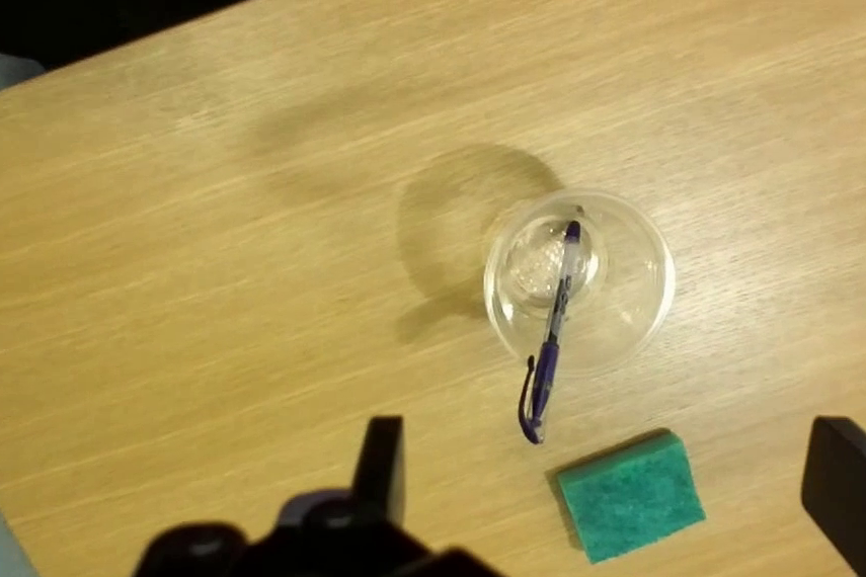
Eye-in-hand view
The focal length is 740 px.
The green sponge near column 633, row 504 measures 8.3cm across.
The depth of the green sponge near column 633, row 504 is 47.3cm.
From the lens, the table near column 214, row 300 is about 41.9cm away.
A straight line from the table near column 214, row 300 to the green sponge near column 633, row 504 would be 28.4cm long.
